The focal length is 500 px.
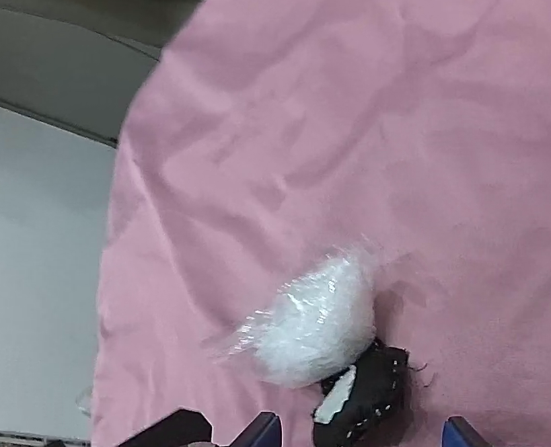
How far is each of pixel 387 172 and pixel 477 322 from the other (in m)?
0.08

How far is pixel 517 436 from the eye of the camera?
0.434ft

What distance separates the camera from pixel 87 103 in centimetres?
137.3

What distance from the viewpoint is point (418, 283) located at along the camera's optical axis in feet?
0.61

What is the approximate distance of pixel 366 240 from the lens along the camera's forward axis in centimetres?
21.4

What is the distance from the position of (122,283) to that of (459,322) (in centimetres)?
32.6

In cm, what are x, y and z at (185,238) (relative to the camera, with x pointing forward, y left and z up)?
(34.4, 6.2, -0.9)

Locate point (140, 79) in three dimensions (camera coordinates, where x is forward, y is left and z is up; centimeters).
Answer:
(128.4, 36.8, 39.0)

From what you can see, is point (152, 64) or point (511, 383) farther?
point (152, 64)

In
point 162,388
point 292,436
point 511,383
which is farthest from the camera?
point 162,388

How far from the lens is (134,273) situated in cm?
40.4

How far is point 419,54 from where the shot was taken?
22.4 cm

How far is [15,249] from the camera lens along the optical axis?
49.79 inches

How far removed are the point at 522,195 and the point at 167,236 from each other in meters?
0.26

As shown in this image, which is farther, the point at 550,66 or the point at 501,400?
the point at 550,66

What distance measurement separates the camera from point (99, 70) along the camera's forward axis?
1.24 metres

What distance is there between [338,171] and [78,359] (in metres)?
1.26

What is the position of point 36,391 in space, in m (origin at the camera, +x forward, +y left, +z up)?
(1.182, 0.652, -0.412)

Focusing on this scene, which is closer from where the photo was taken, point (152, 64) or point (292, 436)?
point (292, 436)

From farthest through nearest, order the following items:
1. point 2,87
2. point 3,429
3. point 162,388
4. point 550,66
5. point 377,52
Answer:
point 2,87
point 3,429
point 162,388
point 377,52
point 550,66

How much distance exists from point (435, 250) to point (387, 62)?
0.11m

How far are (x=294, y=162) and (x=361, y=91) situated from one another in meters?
0.05

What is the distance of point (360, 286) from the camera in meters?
0.19
